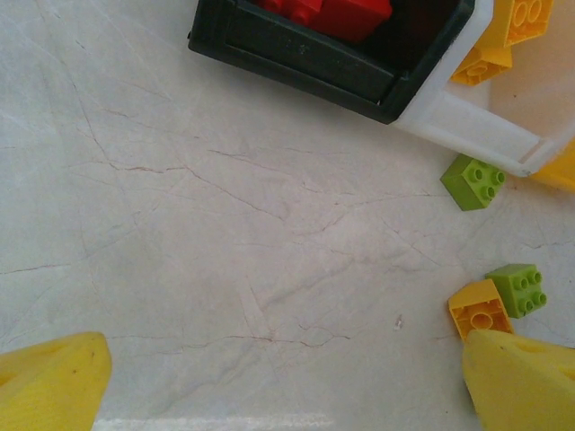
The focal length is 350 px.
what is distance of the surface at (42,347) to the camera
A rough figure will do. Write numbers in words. Eight centimetres.
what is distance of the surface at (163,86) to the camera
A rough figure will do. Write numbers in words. Eighteen centimetres.
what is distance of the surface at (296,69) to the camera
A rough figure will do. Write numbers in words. Eighteen centimetres.
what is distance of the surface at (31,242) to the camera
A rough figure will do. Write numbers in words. Fifteen centimetres.
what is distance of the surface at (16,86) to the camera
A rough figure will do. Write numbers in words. Sixteen centimetres.
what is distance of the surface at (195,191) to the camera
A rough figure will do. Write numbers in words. Nineteen centimetres.
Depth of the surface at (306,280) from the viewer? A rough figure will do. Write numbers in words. Twenty-one centimetres.
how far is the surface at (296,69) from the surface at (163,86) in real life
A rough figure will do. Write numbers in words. Seven centimetres.
